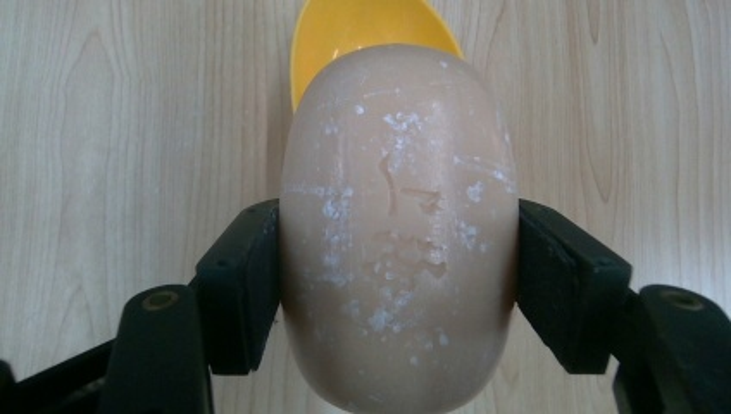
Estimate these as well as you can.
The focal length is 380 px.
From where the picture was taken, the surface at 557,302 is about 7 centimeters away.
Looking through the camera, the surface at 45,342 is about 18 centimeters away.
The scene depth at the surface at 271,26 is 20 centimeters.
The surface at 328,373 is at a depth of 7 centimeters.
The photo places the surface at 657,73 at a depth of 24 centimeters.
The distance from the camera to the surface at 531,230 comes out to 8 centimeters.
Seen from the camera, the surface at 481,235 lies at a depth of 7 centimeters.
